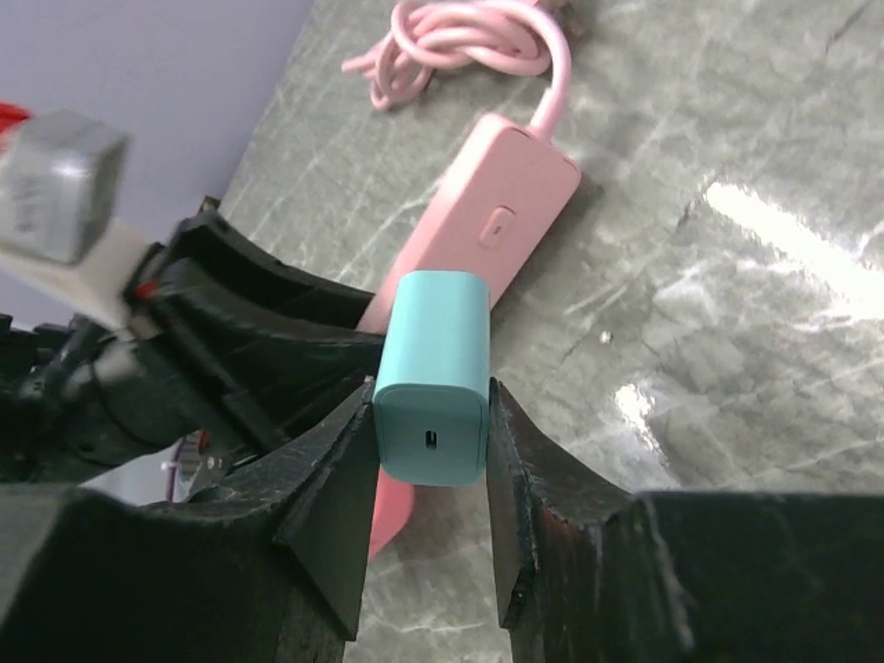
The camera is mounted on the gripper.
On screen, must the teal plug move down or up to reach the pink power strip? Up.
If the teal plug were pushed to the pink power strip, would it move closer to the viewer or farther from the viewer? Farther.
Does the teal plug span less than 0.06 metres in width? Yep.
